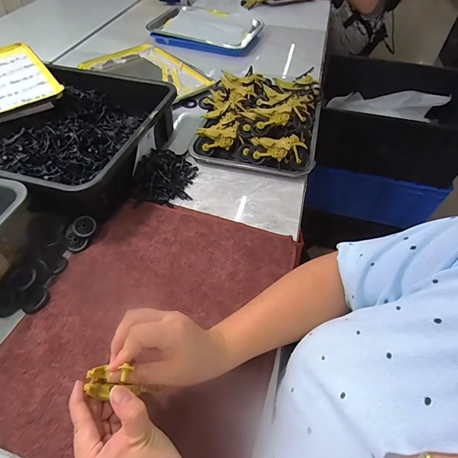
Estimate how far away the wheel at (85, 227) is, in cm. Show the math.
Opposite edges: (70, 226), (96, 226)
Physical size: about 4.2 cm
Size in the image = 96 - 70 = 26 px
Focal length: about 310 px
Depth = focal length * physical size / size in the image = 310 * 4.2 / 26 = 50.1 cm
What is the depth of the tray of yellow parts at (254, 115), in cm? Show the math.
Opposite edges: (196, 129), (318, 129)
Physical size: about 27.4 cm
Size in the image = 318 - 196 = 122 px
Depth = focal length * physical size / size in the image = 310 * 27.4 / 122 = 69.6 cm
